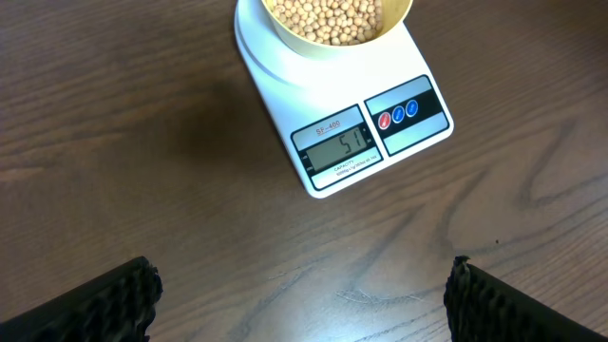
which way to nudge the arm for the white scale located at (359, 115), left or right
right
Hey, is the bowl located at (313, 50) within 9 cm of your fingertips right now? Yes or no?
No
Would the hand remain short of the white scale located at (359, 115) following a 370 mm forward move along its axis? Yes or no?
No
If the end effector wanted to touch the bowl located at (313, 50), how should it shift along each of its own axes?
0.6 cm right, 5.1 cm up, 17.9 cm forward
